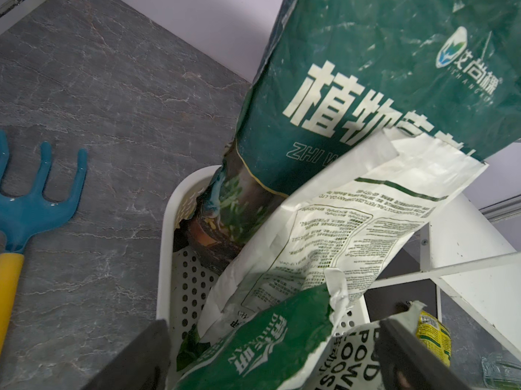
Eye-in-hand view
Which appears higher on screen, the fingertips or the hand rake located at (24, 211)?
The hand rake located at (24, 211)
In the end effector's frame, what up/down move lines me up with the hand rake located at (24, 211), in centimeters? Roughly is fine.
Down 4 cm
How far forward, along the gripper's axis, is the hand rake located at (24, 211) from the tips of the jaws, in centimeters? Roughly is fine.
14 cm
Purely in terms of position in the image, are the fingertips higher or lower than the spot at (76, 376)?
Higher
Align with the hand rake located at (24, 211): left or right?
Left
